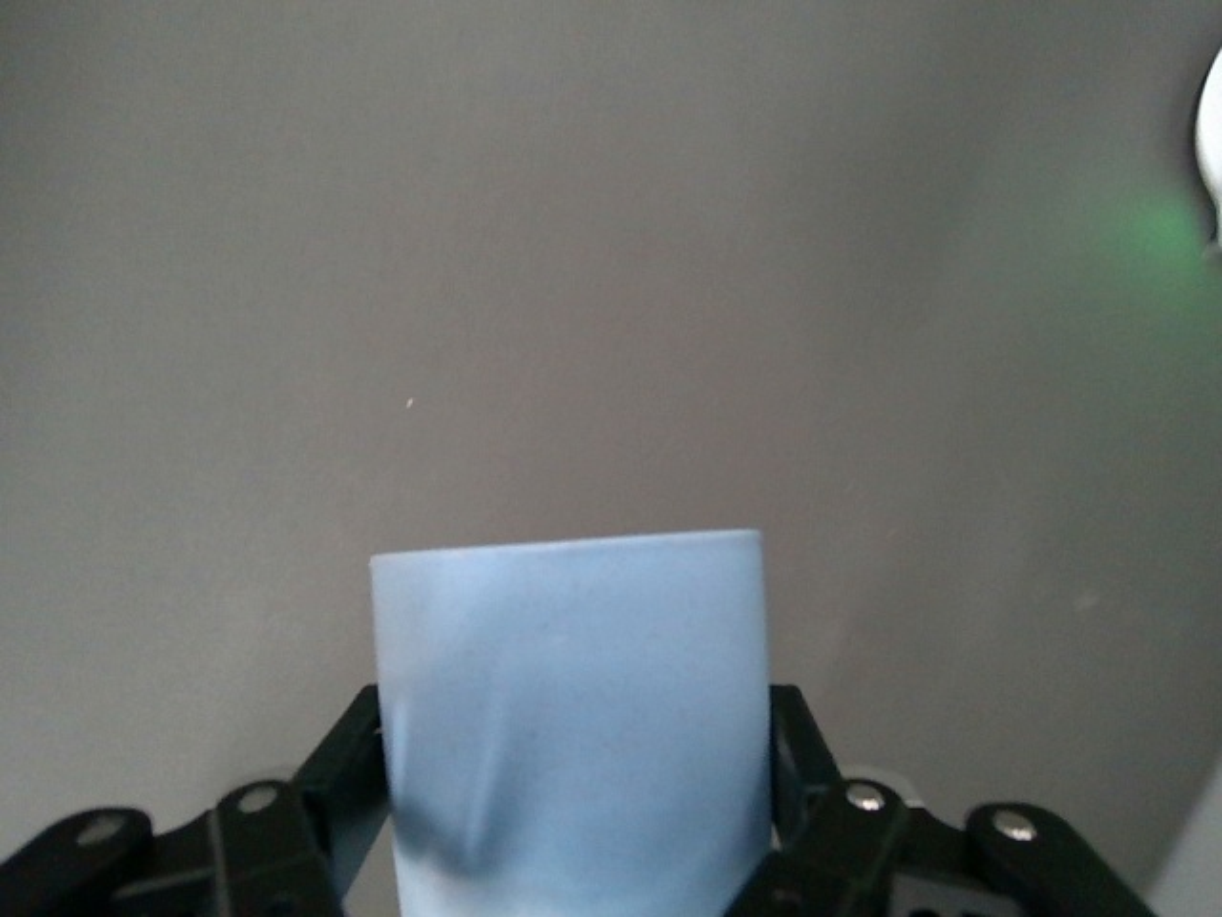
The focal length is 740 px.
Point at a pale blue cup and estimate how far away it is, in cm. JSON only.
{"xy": [575, 686], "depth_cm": 11.4}
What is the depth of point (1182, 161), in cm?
49.3
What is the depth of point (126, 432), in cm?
47.0
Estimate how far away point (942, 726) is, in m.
0.567
